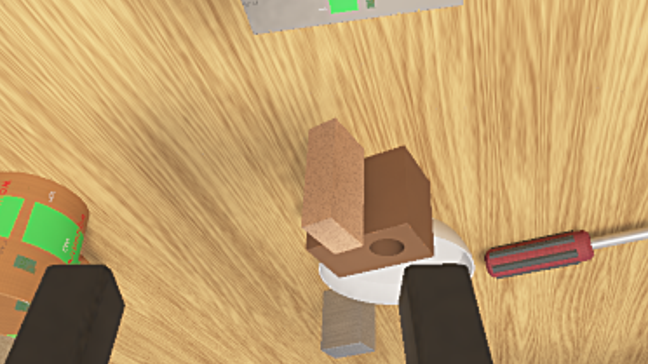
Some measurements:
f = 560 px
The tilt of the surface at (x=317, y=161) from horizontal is 90°.
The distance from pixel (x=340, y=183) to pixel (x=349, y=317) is 21.2 cm.
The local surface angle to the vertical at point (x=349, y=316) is 0°.
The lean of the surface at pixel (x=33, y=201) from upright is 3°.
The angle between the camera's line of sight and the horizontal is 37°.
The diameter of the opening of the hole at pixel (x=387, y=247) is 2.1 cm.
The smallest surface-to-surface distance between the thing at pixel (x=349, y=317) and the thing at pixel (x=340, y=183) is 17.5 cm.
